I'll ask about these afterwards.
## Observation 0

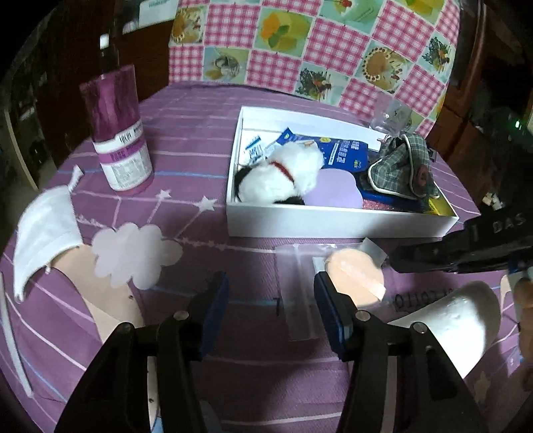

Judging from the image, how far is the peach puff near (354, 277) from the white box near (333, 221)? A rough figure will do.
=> 48mm
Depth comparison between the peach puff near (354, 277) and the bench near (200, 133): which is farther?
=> the bench
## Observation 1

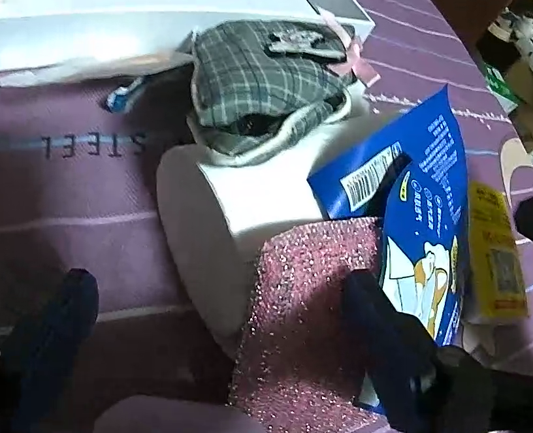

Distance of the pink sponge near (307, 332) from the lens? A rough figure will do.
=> 118mm
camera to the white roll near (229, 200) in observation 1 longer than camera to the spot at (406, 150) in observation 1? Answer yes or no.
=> no
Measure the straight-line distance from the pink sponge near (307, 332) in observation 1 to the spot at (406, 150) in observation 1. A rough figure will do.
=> 81mm
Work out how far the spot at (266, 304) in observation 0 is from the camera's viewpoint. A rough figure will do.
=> 143mm
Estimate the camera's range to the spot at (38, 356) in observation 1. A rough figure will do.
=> 70mm
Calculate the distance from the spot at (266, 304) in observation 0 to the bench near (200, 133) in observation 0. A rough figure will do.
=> 264mm
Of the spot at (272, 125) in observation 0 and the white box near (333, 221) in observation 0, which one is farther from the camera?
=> the spot at (272, 125) in observation 0
